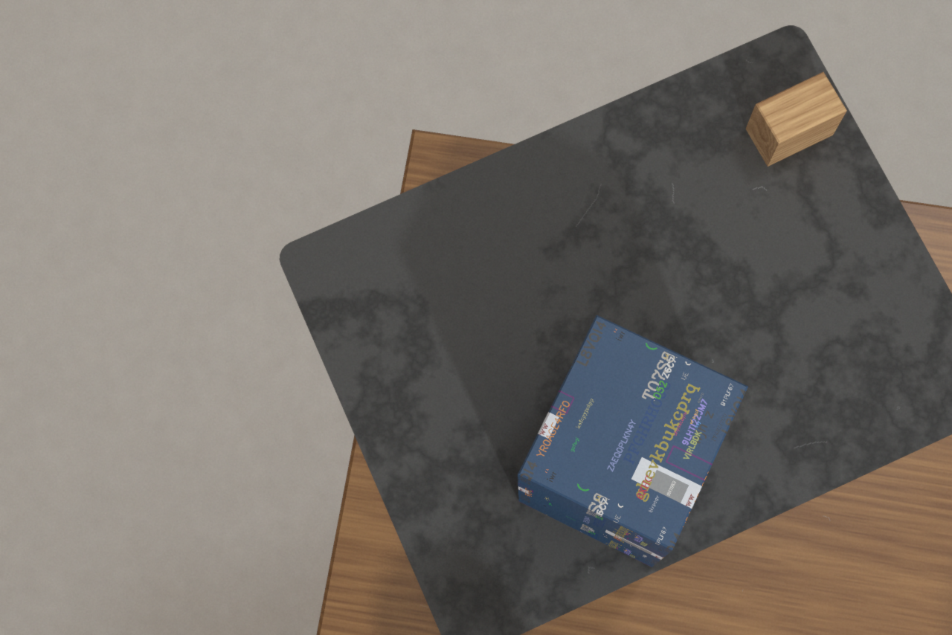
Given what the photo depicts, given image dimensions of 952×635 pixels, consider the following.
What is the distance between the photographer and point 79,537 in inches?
56.36

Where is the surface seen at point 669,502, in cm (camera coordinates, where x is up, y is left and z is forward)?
(-7.7, -8.1, 58.7)

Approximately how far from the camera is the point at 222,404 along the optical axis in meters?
1.460

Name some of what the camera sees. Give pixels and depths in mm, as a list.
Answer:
- box (628, 442): 594 mm

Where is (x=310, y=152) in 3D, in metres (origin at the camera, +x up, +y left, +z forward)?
(0.179, 0.179, 1.525)

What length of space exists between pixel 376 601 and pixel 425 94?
36.95 inches

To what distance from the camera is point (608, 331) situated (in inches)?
23.85

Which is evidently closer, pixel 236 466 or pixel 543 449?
pixel 543 449

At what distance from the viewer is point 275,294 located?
58.56 inches

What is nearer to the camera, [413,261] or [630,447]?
[630,447]

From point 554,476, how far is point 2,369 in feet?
3.388

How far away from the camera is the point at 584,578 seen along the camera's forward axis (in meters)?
0.678

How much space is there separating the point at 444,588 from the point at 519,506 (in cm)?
5.4

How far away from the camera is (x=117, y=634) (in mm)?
1406

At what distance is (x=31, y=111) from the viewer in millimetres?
1548

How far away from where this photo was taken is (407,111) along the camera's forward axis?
60.34 inches

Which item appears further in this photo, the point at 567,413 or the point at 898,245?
the point at 898,245

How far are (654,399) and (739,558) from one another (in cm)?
12.6
